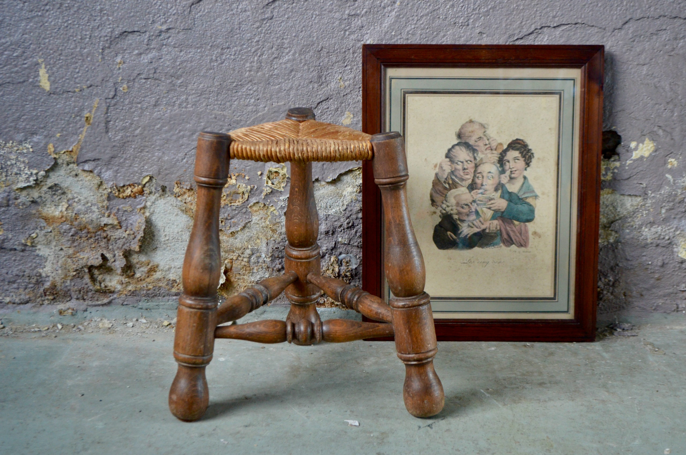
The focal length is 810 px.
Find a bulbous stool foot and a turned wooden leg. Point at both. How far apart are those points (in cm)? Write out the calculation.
Bulbous stool foot: pixel (189, 393), depth ~ 101.5 cm
Turned wooden leg: pixel (200, 281), depth ~ 99.8 cm
Gap in the image plane ~ 14.2 cm
Depth gap = 101.5 - 99.8 = 1.7 cm
Distance = sqrt(gap in the image plane**2 + depth gap**2) = sqrt(14.2**2 + 1.7**2) = 14.3 cm
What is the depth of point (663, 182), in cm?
128.4
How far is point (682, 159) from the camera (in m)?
1.277
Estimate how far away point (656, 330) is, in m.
1.300
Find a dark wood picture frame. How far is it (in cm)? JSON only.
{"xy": [584, 176], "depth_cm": 125.0}
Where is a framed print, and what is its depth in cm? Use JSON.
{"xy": [494, 183], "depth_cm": 127.0}
